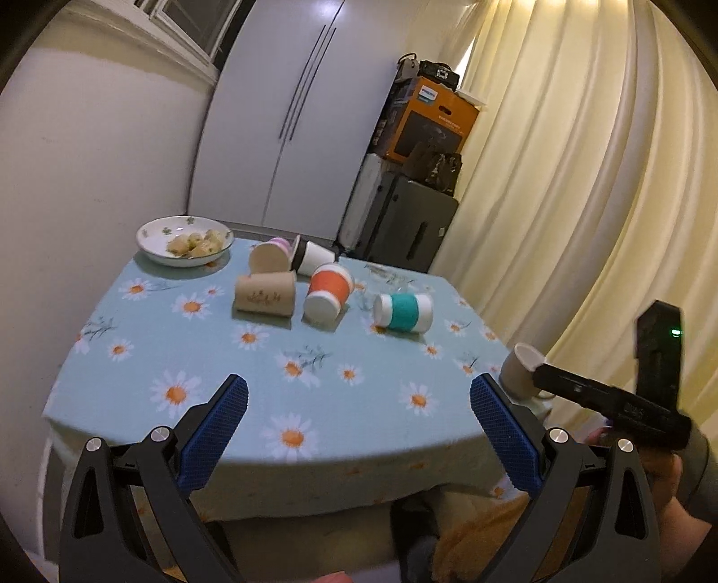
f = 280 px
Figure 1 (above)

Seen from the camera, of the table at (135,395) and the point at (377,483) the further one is the point at (377,483).
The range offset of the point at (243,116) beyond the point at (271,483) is 968 millimeters.
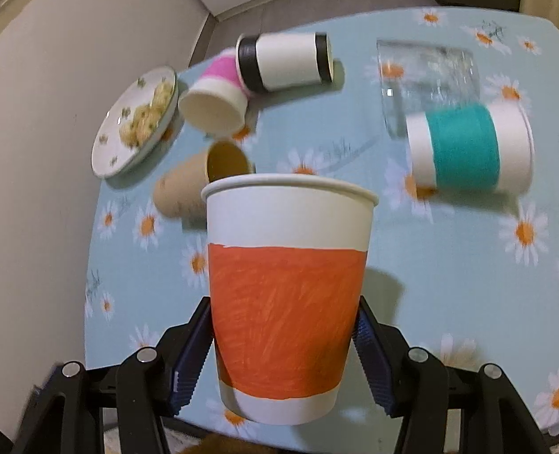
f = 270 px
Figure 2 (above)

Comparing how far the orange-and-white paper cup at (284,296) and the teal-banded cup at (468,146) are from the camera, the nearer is the orange-and-white paper cup.
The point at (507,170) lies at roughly 129 millimeters from the camera.
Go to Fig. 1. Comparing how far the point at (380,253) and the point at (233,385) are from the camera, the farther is the point at (380,253).
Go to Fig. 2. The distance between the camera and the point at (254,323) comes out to 85 millimeters.
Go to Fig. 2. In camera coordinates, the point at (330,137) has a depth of 246 millimeters.
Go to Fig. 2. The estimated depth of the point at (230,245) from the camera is 89 millimeters.
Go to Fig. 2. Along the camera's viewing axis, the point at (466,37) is 210 millimeters out.
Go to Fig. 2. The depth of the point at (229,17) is 1180 millimeters.
